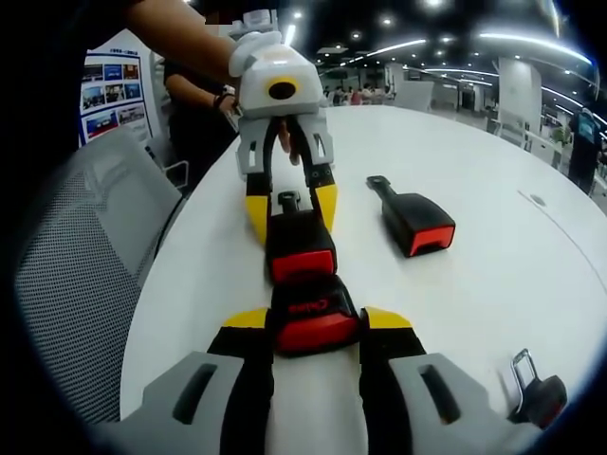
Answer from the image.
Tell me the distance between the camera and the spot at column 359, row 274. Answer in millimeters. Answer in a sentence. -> From the viewpoint of this photo, the spot at column 359, row 274 is 157 mm away.
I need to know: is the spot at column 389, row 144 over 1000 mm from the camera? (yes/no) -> no
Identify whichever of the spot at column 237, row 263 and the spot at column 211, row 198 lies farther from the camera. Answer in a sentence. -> Given the spot at column 237, row 263 and the spot at column 211, row 198, the farther one from the lens is the spot at column 211, row 198.
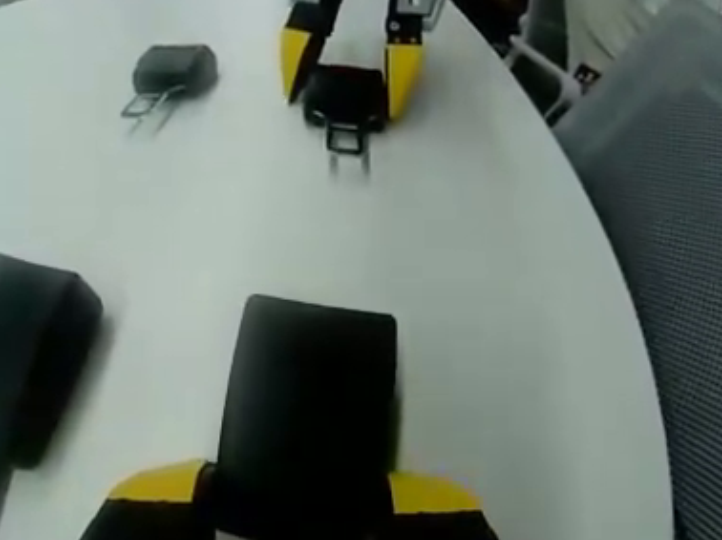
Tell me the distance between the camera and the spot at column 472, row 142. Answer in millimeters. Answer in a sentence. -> From the viewpoint of this photo, the spot at column 472, row 142 is 259 mm away.
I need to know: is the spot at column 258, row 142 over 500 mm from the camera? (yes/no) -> no
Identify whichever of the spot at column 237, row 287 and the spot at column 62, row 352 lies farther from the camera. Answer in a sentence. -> Given the spot at column 237, row 287 and the spot at column 62, row 352, the farther one from the lens is the spot at column 237, row 287.
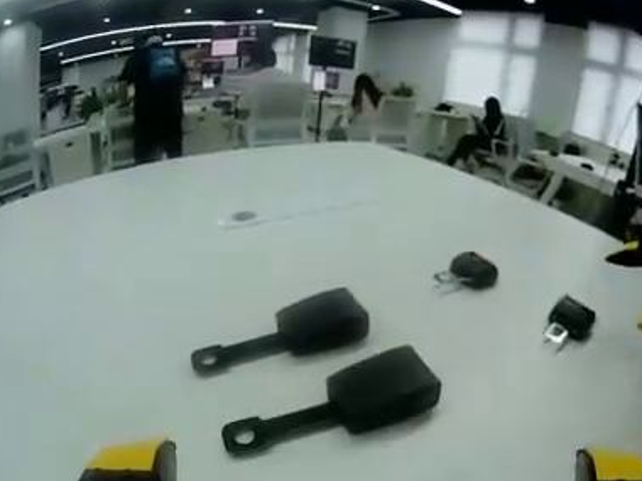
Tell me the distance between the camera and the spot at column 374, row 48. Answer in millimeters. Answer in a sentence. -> From the viewpoint of this photo, the spot at column 374, row 48 is 6465 mm away.
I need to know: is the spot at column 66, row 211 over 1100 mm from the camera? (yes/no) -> no
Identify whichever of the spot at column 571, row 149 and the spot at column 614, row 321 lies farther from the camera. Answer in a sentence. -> Given the spot at column 571, row 149 and the spot at column 614, row 321, the farther one from the lens is the spot at column 571, row 149.
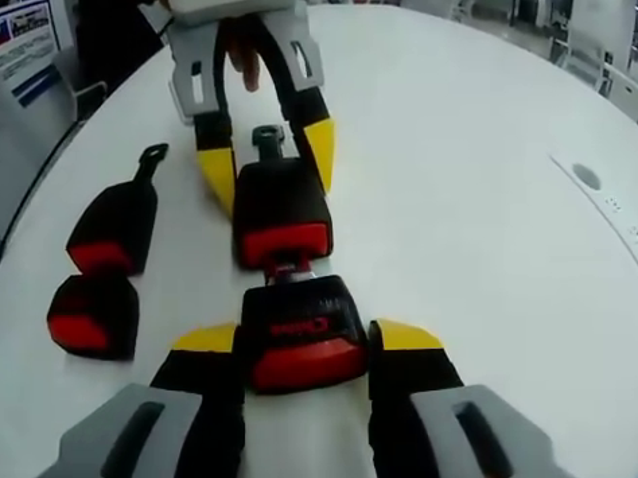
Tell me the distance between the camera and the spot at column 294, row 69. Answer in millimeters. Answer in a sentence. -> From the viewpoint of this photo, the spot at column 294, row 69 is 153 mm away.
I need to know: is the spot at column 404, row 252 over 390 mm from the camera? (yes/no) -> no
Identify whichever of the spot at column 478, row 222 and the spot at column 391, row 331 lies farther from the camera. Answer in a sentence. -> Given the spot at column 478, row 222 and the spot at column 391, row 331, the farther one from the lens is the spot at column 478, row 222.
